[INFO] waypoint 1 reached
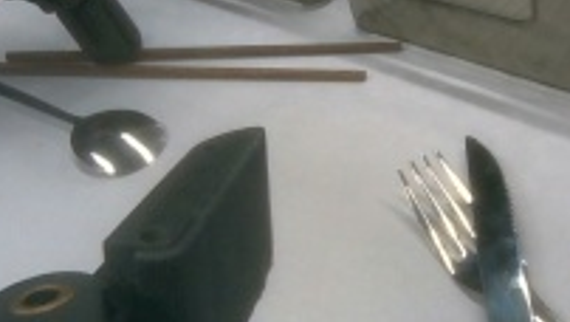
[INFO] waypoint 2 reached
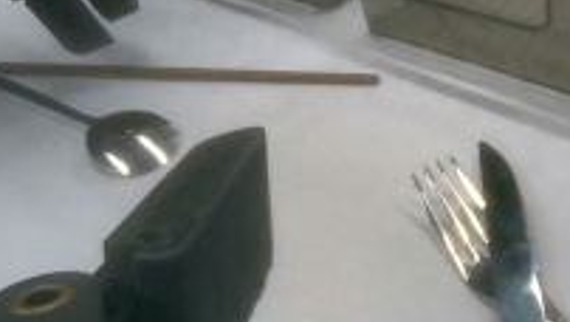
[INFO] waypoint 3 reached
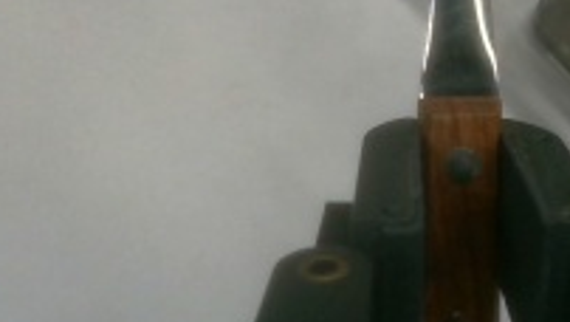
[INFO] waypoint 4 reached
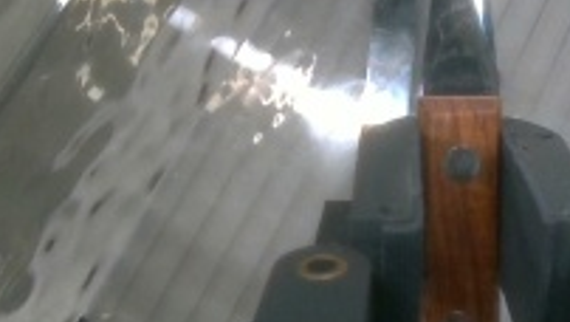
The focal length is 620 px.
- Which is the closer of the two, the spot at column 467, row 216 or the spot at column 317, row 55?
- The spot at column 467, row 216.
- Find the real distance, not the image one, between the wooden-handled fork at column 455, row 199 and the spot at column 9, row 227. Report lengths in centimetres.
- Approximately 10.0 cm.
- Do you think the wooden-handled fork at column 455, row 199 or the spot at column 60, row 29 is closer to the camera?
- The wooden-handled fork at column 455, row 199.
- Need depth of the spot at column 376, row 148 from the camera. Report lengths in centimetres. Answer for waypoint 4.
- Approximately 8.5 cm.
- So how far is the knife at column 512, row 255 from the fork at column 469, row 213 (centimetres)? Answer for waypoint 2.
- Approximately 3.2 cm.
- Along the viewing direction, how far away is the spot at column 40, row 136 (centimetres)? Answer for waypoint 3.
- Approximately 21.5 cm.
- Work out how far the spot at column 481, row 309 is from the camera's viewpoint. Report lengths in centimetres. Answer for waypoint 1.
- Approximately 19.4 cm.
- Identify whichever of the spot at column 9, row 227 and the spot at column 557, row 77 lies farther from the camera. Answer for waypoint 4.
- The spot at column 557, row 77.
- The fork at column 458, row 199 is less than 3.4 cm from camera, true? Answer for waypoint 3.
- No.
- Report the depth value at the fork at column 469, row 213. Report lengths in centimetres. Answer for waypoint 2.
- Approximately 22.6 cm.
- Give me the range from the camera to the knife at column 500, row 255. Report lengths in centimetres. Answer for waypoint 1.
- Approximately 19.4 cm.
